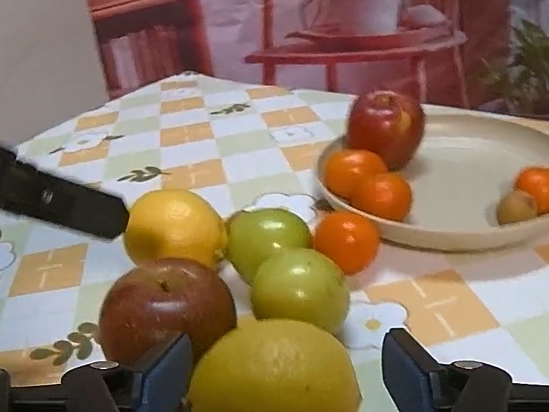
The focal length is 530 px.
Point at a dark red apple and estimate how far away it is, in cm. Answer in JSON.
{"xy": [164, 298], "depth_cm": 21.3}
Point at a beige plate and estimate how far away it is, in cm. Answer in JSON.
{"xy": [469, 158], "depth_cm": 40.6}
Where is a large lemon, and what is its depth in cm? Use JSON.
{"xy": [274, 390], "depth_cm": 17.0}
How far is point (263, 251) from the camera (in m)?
0.276
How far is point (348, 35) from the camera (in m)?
0.995
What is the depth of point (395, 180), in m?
0.326
